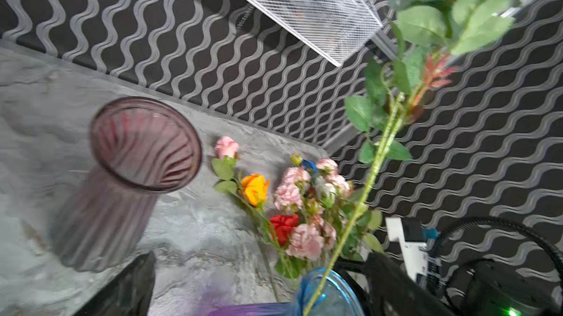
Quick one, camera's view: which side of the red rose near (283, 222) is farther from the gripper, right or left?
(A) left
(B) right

B

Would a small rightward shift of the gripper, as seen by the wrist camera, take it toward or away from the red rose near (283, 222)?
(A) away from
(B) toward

B

